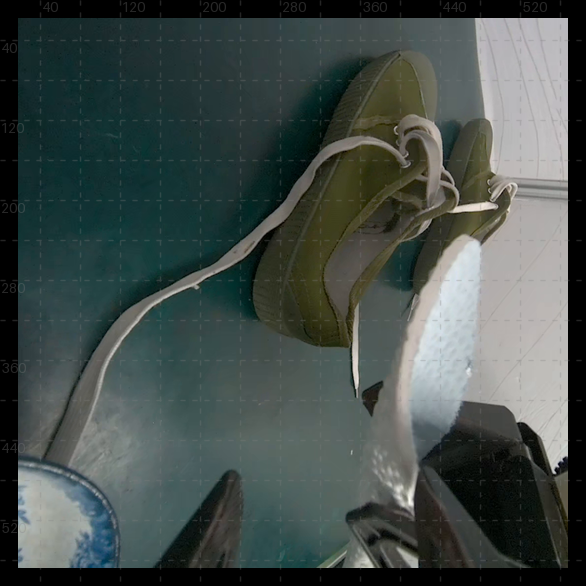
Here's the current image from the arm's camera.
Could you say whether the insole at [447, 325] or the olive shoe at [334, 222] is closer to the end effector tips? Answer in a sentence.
From the fingertips, the nearer of the insole at [447, 325] and the olive shoe at [334, 222] is the insole.

